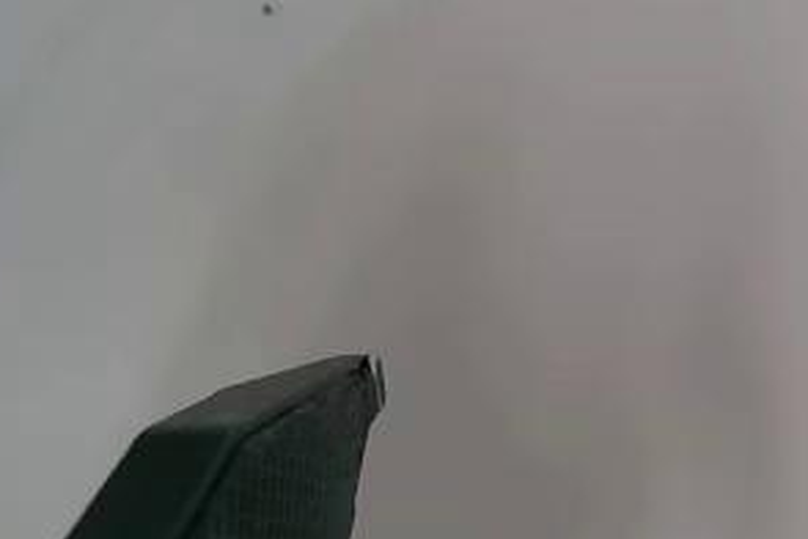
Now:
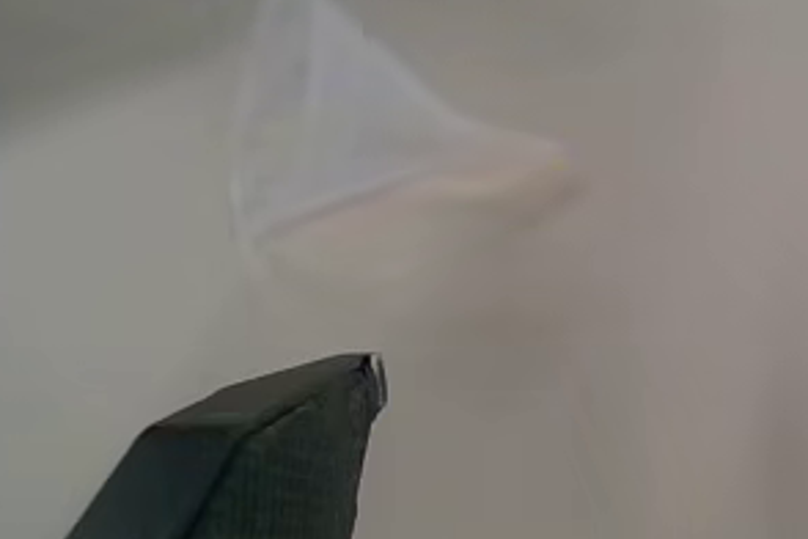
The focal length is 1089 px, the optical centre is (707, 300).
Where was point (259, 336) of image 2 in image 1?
out of view
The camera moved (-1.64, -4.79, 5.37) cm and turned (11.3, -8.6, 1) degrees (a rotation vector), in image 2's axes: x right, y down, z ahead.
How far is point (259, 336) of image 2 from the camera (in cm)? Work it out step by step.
Match in image 1: out of view, so can't triangulate
Estimated depth ≈ 23.5 cm
